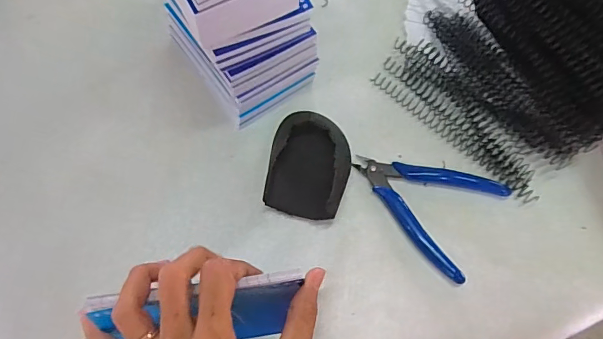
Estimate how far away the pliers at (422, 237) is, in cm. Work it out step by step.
Edge pixels: (357, 155), (464, 282)
Real span across the line of sight ~ 13.6 cm
Span in the image = sqrt((464 - 357)**2 + (282 - 155)**2) = 166 px
Focal length ~ 440 px
Depth = focal length * real span / span in the image = 440 * 13.6 / 166 = 36.0 cm
